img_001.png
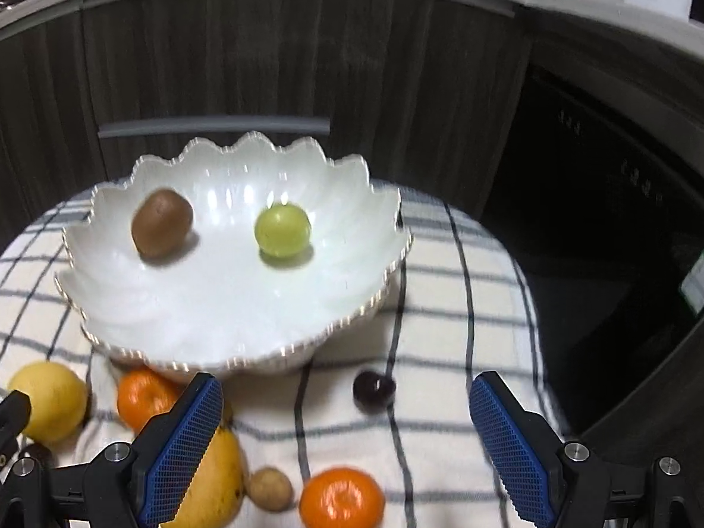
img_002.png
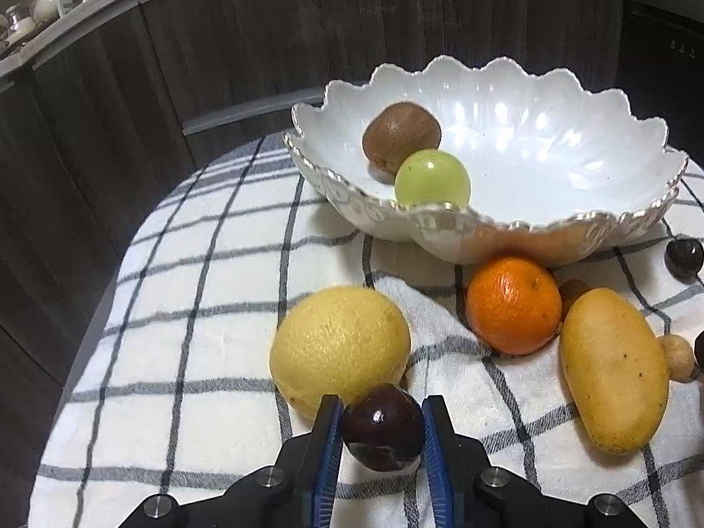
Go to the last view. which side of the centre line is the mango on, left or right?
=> right
